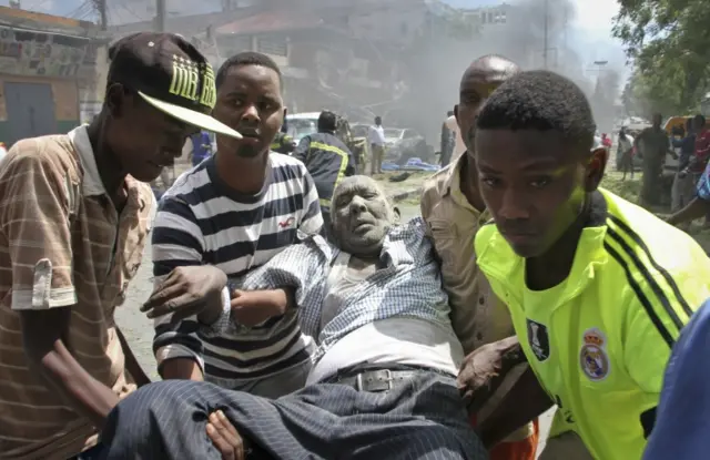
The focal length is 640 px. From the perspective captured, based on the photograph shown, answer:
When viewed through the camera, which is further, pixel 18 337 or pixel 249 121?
pixel 249 121

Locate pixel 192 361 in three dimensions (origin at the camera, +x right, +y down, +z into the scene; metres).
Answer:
(-0.50, 0.41, 1.97)

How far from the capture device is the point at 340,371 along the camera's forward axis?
2035 millimetres

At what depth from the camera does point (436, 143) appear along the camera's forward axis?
3750cm

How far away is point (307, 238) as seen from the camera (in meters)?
2.35

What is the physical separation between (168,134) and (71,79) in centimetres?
2555

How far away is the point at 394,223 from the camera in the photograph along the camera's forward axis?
2.69 m

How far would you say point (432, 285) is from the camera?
2309 mm

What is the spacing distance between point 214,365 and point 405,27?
47.6m

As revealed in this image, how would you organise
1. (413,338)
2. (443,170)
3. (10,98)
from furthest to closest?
(10,98)
(443,170)
(413,338)

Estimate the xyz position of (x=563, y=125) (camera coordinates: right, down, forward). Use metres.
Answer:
(0.49, -0.25, 1.50)

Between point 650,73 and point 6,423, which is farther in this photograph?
point 650,73

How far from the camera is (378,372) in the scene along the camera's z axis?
194 cm

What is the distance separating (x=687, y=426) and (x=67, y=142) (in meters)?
1.53

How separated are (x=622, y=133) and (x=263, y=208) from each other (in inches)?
800

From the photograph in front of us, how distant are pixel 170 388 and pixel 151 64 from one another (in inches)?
33.0

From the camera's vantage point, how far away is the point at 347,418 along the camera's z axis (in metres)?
1.70

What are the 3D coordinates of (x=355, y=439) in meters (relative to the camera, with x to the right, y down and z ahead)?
(0.00, 0.54, 1.63)

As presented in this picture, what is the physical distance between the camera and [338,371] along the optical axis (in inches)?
80.1

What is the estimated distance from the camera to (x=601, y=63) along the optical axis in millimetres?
40938

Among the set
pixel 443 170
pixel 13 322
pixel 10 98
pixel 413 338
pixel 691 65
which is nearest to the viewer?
pixel 13 322

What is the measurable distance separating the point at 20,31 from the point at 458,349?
2414 centimetres

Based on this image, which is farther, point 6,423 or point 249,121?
point 249,121
